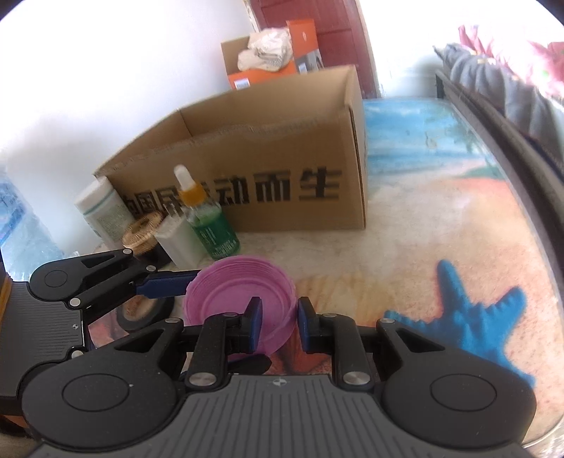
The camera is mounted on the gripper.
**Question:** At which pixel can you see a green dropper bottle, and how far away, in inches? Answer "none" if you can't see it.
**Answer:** (x=209, y=225), 8.4 inches

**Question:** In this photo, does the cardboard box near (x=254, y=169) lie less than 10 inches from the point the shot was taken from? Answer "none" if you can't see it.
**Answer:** yes

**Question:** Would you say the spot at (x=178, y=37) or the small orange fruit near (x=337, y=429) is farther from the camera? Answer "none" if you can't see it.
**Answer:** none

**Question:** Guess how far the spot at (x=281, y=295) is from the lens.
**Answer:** 5.8 inches

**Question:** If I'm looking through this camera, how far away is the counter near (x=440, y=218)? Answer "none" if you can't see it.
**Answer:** 8.1 inches

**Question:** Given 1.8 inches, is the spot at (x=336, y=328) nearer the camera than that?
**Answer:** no

